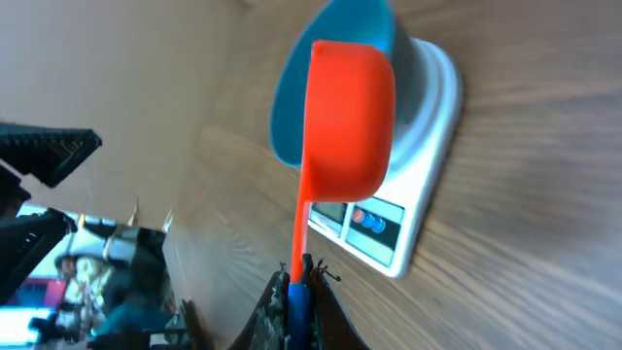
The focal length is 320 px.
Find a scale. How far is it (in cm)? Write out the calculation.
Position in the image: (372, 227)
Endpoints: (350, 252), (457, 72)
Span in the image = sqrt((457 - 350)^2 + (252 - 72)^2) = 209 px
Physical span ≈ 19.2 cm
Depth = focal length * physical span / span in the image = 320 * 19.2 / 209 = 29.4 cm
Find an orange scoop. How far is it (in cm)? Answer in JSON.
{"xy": [351, 84], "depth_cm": 10.1}
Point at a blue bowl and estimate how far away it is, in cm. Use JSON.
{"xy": [353, 20], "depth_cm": 31.1}
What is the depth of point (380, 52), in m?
0.11
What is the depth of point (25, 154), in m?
0.27
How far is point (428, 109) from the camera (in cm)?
26.0
